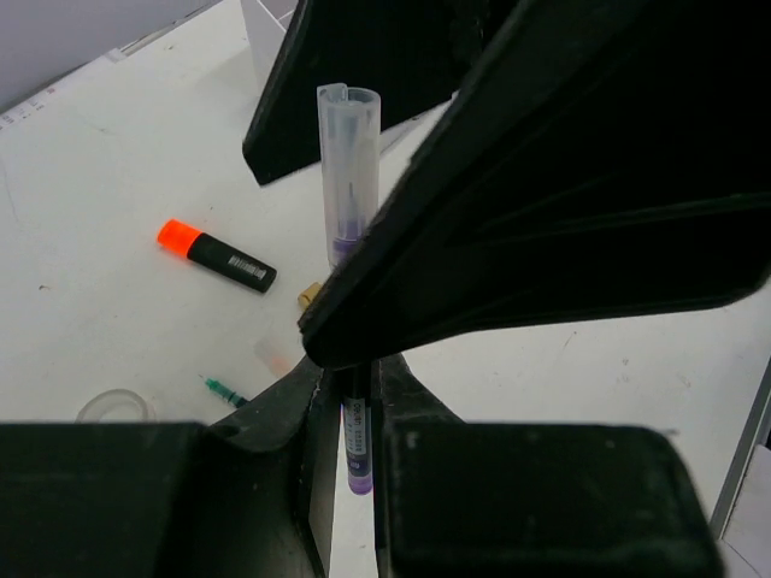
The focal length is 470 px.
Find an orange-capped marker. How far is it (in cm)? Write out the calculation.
Position in the image: (218, 255)
Opposite edges: (160, 230), (274, 280)
Apparent size = sqrt((274 - 160)**2 + (280 - 230)**2) = 124 px
Physical size ~ 10.9 cm
Depth = focal length * physical size / apparent size = 470 * 10.9 / 124 = 41.3 cm
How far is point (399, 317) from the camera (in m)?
0.083
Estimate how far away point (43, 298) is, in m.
0.384
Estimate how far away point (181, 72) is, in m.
0.508
